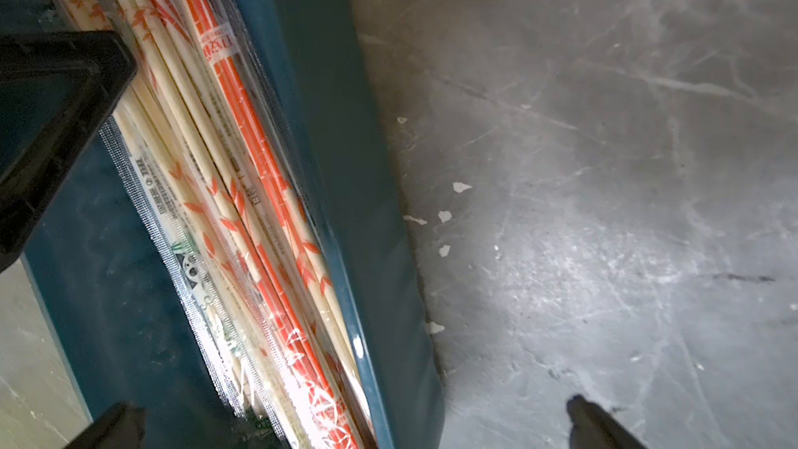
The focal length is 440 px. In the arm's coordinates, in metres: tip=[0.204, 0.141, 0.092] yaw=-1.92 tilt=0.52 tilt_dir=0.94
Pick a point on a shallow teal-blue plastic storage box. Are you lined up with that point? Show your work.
Shallow teal-blue plastic storage box: at (91, 256)
Spot straight below the gripper: (453, 246)
Gap right in the image: about -0.164 m
Gap up in the image: about -0.029 m
Image right, in the arm's axes = (cos(yaw), sin(yaw)) = (cos(-1.92), sin(-1.92)) = (-0.342, -0.940)
Image up, in the arm's axes = (-sin(yaw), cos(yaw)) = (0.940, -0.342)
Move = gap right * image right + gap up * image up = -0.164 * (-0.342, -0.940) + (-0.029) * (0.940, -0.342) = (0.029, 0.164) m
Target = tip + move = (0.204, 0.141) + (0.029, 0.164) = (0.233, 0.305) m
Length of the move = sqrt(0.029^2 + 0.164^2) = 0.167 m
Lined up (within 0.02 m)? 0.167 >= 0.02, so no
